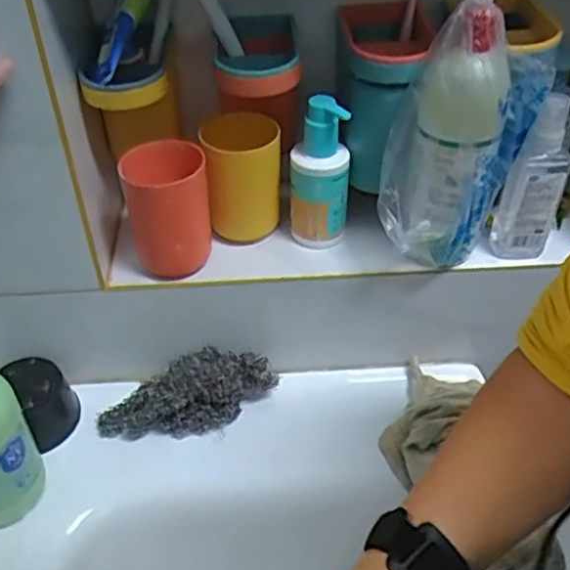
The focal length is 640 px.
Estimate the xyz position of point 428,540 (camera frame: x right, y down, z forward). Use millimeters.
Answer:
(78, 138, 356)

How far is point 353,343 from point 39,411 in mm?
281

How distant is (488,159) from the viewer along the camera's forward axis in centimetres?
48.7

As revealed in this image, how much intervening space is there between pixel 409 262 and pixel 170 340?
235 millimetres

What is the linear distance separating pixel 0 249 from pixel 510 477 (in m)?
0.41

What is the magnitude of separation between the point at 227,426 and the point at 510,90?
35.7 cm

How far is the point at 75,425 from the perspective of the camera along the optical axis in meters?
0.57

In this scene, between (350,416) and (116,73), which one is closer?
(116,73)

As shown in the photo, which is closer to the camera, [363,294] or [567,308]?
[567,308]

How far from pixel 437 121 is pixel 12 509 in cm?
43.3

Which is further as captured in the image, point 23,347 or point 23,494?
point 23,347

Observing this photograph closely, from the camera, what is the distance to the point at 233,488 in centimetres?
55.5

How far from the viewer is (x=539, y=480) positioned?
0.37m

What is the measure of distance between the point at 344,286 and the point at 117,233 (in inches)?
9.16

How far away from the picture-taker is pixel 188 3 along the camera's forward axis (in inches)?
20.91

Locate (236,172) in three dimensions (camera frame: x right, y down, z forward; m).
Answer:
(-0.041, -0.094, 0.529)

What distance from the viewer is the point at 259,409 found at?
0.58 meters

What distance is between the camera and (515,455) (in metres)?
0.38

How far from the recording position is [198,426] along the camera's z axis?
561mm

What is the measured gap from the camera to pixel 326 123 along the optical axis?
1.650 ft

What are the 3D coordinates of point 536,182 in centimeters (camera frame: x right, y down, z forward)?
(19.7, -8.1, 50.8)

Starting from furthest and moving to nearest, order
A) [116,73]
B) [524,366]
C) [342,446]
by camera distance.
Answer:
1. [342,446]
2. [116,73]
3. [524,366]

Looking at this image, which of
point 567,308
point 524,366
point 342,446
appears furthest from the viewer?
point 342,446
